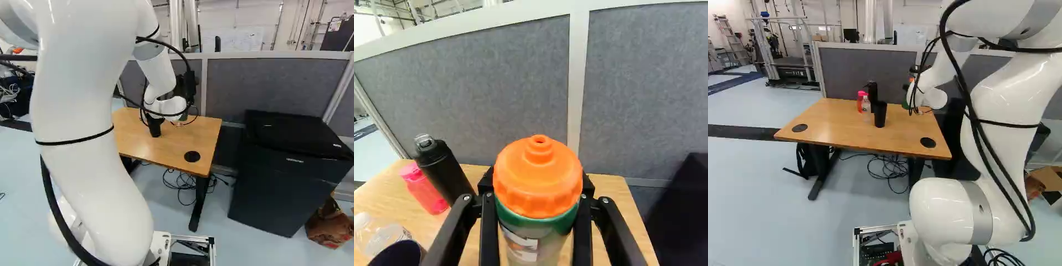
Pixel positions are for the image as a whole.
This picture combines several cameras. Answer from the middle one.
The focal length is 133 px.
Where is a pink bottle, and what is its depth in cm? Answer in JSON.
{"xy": [425, 188], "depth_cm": 35.3}
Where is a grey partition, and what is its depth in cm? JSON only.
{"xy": [481, 83], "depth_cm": 41.5}
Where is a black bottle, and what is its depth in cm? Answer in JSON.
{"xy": [442, 169], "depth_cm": 30.8}
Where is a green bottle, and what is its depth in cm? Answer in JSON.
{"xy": [537, 183], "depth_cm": 8.2}
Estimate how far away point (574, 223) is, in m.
0.103
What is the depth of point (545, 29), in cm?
31.0
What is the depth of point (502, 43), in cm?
34.4
